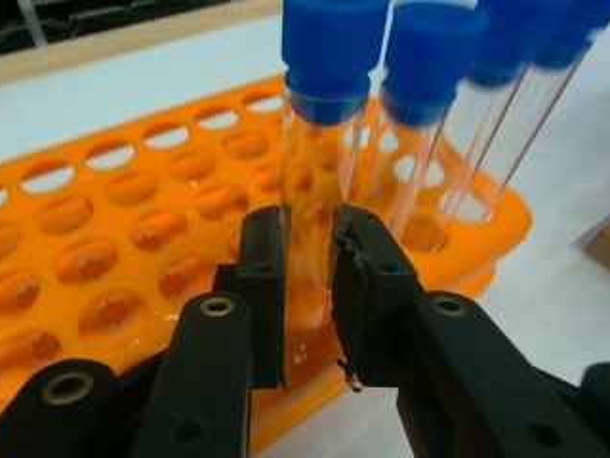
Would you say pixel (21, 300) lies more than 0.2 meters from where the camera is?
nope
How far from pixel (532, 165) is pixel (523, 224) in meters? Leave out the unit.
0.120
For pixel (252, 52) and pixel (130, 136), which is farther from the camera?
pixel (252, 52)
